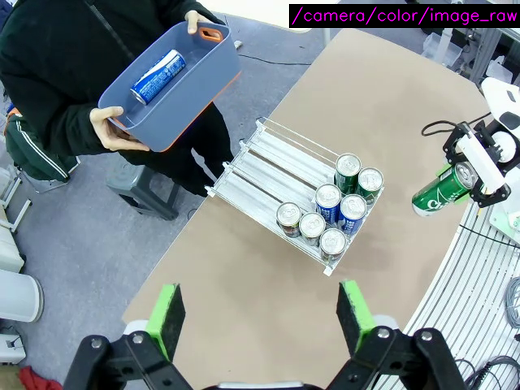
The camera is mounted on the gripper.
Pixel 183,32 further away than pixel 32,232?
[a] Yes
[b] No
[b] No
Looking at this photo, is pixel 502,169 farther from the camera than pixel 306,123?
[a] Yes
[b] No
[b] No
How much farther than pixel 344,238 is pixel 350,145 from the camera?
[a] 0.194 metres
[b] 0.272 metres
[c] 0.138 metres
[a] 0.194 metres
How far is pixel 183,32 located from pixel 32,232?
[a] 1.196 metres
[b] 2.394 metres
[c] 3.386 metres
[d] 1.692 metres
[b] 2.394 metres
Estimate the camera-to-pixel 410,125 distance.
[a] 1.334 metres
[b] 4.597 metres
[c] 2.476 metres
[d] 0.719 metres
[d] 0.719 metres
